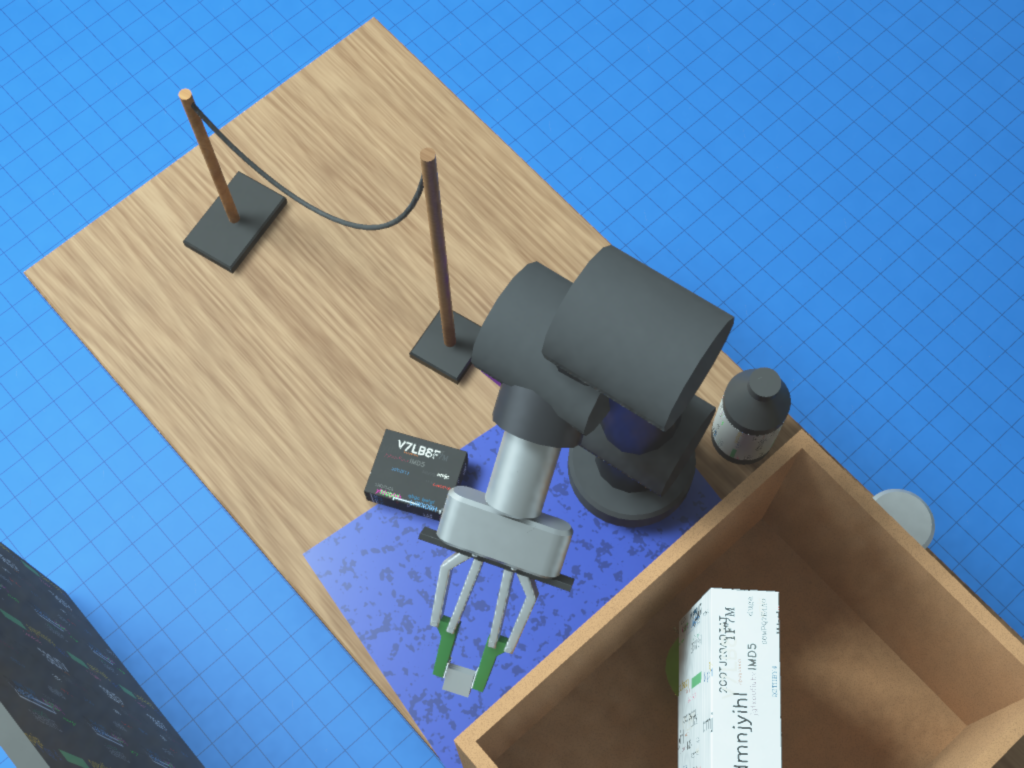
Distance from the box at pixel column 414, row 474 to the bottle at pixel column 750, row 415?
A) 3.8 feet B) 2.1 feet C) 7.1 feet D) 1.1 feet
D)
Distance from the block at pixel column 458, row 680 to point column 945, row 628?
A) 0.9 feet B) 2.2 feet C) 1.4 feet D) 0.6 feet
C)
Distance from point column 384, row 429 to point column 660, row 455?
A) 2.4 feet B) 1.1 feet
B)
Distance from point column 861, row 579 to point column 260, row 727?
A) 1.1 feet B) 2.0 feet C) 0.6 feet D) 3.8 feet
D)
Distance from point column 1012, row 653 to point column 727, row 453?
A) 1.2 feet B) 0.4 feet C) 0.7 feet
A)
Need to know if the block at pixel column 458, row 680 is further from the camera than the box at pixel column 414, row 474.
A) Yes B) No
B)
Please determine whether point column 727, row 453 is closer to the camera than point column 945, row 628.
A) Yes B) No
B)
